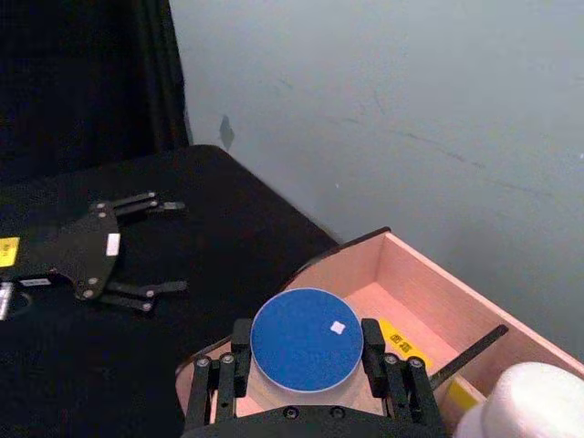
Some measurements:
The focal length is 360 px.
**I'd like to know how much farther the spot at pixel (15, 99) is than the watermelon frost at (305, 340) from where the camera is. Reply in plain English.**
It's 53.4 centimetres farther away.

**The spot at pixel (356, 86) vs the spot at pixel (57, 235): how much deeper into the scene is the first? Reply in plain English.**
11.4 centimetres, approximately.

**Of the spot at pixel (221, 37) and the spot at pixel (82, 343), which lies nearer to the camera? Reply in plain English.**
The spot at pixel (82, 343) is nearer.

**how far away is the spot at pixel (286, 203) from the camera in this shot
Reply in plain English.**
Maybe 58.9 centimetres.

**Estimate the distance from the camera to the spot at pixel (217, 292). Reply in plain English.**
Maybe 42.4 centimetres.

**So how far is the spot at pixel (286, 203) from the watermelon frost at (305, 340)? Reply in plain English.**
About 44.3 centimetres.

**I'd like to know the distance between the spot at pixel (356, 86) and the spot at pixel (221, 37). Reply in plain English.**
About 33.6 centimetres.

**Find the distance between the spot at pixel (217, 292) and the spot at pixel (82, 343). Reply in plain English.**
Around 14.6 centimetres.

